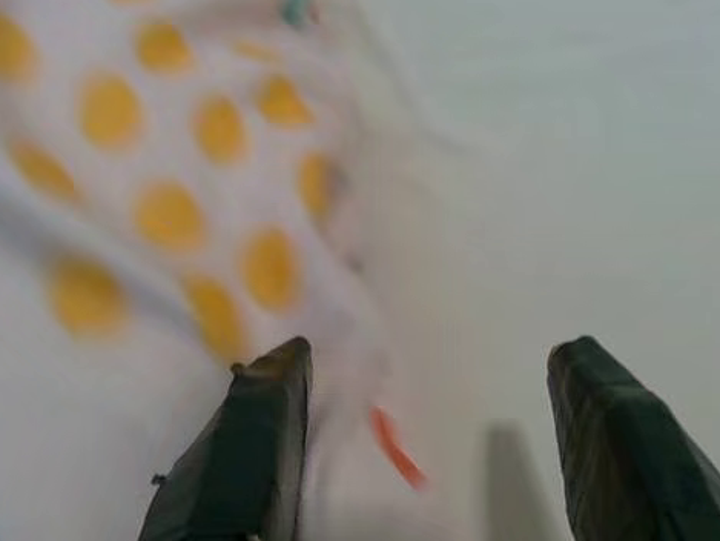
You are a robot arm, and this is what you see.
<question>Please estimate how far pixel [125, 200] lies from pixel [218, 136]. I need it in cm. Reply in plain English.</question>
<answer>Estimated: 2.2 cm.</answer>
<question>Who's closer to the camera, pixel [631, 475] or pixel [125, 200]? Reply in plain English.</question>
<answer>Pixel [631, 475].</answer>
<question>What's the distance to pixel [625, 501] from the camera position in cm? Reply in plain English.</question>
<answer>Maybe 7.4 cm.</answer>
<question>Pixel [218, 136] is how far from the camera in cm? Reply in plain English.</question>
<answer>Maybe 12.0 cm.</answer>
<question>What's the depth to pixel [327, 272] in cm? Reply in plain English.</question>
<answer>Roughly 12.0 cm from the viewpoint.</answer>
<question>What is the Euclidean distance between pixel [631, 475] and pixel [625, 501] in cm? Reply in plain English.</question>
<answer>About 0.3 cm apart.</answer>
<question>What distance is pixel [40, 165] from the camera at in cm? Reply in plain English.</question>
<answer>11.5 cm or so.</answer>
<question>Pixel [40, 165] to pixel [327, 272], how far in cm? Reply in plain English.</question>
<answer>Roughly 5.5 cm in a straight line.</answer>
